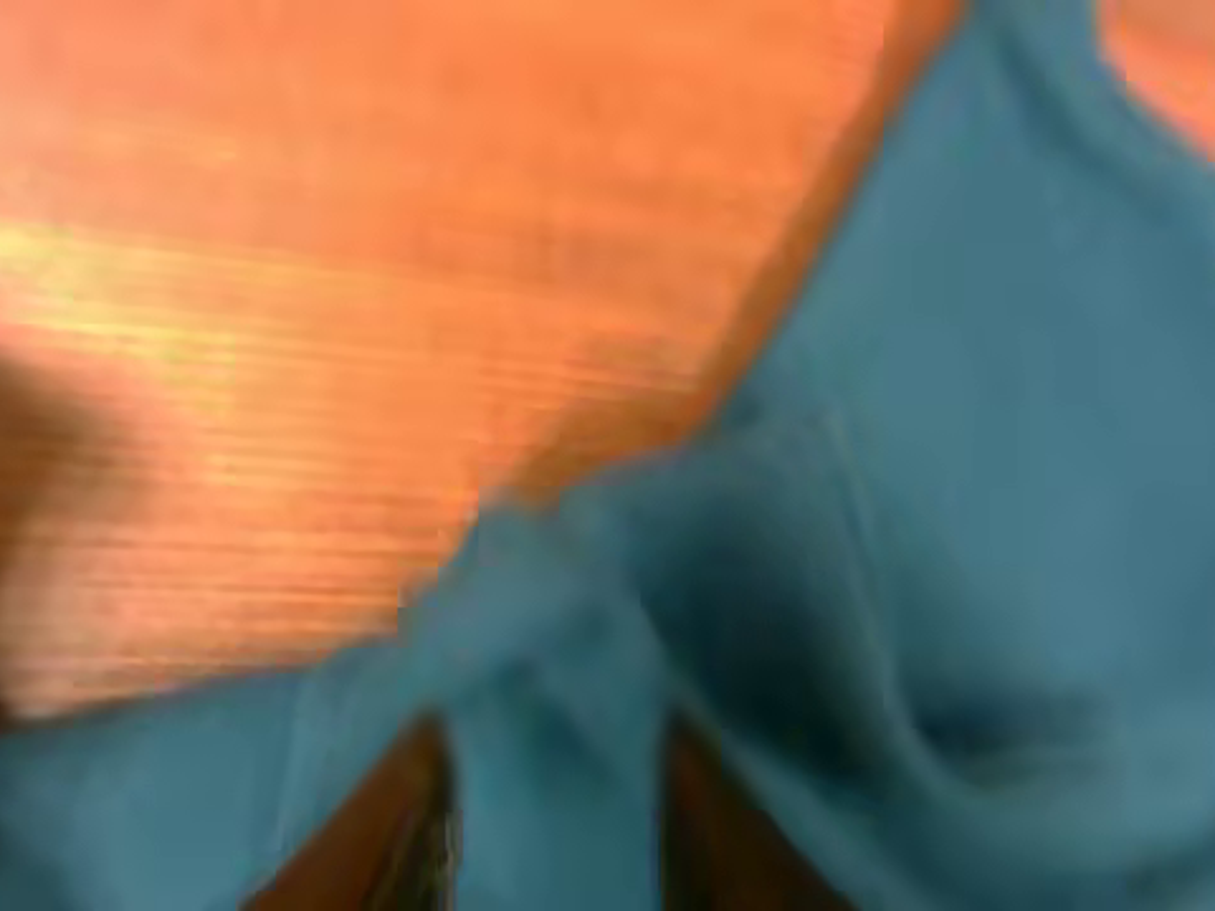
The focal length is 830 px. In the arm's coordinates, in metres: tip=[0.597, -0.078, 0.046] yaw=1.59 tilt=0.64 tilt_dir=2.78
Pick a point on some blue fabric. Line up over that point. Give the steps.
Blue fabric: pixel (978, 580)
Going straight down, the gripper lands at: (476, 686)
Gap right in the image ≈ 0.110 m
Gap up in the image ≈ 0.019 m
Image right, in the arm's axes = (cos(yaw), sin(yaw)) = (cos(1.59), sin(1.59)) = (-0.019, 1.000)
Image up, in the arm's axes = (-sin(yaw), cos(yaw)) = (-1.000, -0.019)
Move = gap right × image right + gap up × image up = 0.110 × (-0.019, 1.000) + 0.019 × (-1.000, -0.019) = (-0.021, 0.110) m
New position = tip + move = (0.597, -0.078) + (-0.021, 0.110) = (0.576, 0.032) m
Distance to move = √((-0.021)² + 0.110²) = 0.112 m
Lined up already (within 0.02 m)? 0.112 ≥ 0.02, so no
